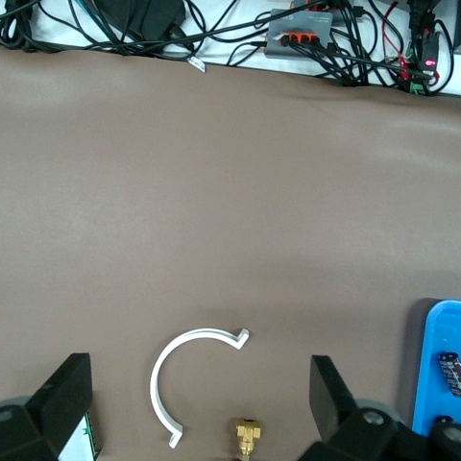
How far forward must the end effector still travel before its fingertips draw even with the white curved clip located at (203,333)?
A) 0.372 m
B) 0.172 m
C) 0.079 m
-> A
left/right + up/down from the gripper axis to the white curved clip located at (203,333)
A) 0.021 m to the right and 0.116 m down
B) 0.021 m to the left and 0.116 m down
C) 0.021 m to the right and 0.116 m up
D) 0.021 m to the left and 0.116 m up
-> B
